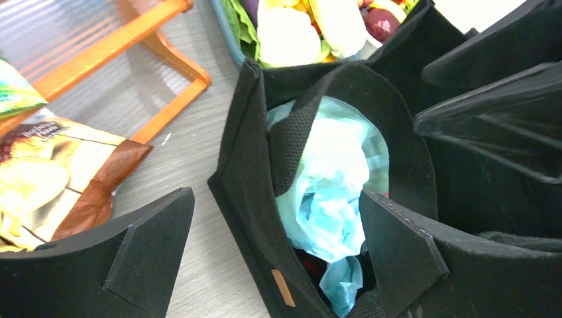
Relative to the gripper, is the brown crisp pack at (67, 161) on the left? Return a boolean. True
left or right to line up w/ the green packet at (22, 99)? Left
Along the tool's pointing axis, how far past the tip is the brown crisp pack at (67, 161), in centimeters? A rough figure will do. Approx. 12 cm
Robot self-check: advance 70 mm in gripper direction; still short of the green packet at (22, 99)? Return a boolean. True
